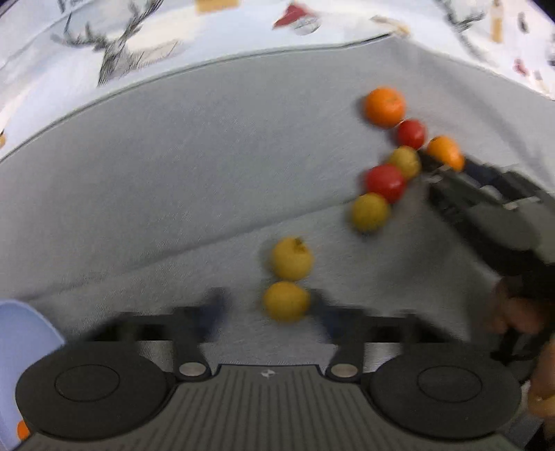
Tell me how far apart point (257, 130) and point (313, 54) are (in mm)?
131

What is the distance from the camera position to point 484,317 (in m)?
0.145

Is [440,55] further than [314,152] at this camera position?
Yes

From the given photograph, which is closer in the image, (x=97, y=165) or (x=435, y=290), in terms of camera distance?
(x=435, y=290)

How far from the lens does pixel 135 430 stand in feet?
0.115

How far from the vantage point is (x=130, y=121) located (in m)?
0.200

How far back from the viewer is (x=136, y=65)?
0.751ft

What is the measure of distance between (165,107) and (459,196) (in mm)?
245

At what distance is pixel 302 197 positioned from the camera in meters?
0.177

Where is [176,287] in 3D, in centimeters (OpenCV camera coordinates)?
(-6.1, 3.6, 15.6)

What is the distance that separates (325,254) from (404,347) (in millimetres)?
102

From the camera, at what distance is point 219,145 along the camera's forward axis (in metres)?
0.190

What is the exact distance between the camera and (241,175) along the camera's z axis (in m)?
0.182

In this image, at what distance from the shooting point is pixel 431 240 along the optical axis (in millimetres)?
168

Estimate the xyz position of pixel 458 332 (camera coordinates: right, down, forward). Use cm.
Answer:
(13.9, 7.5, 14.3)

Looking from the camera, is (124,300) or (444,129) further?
(444,129)

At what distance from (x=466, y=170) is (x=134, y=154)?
29.0cm
